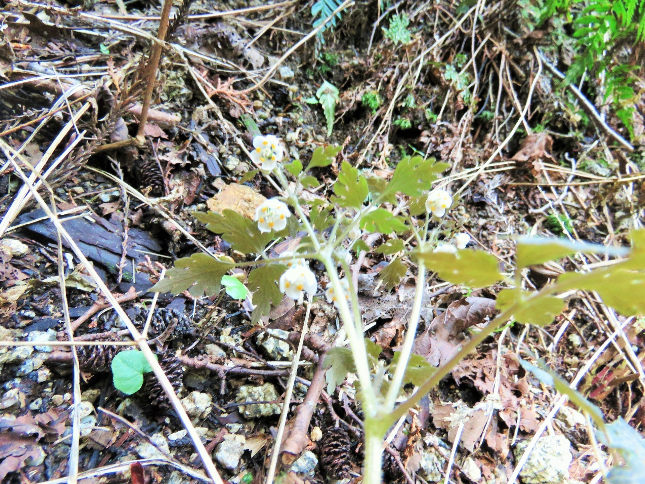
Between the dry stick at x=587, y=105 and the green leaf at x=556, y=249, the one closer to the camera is the green leaf.
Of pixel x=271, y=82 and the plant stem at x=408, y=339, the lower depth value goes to the plant stem at x=408, y=339.
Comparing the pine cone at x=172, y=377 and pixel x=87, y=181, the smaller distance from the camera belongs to the pine cone at x=172, y=377.
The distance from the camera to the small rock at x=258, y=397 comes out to 16.9 cm.
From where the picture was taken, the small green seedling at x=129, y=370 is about 14.9 cm away.
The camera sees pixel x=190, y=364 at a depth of 16.4 cm.
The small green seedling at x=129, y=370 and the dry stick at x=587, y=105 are 40.3 cm apart.
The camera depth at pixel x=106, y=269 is 18.5 cm.
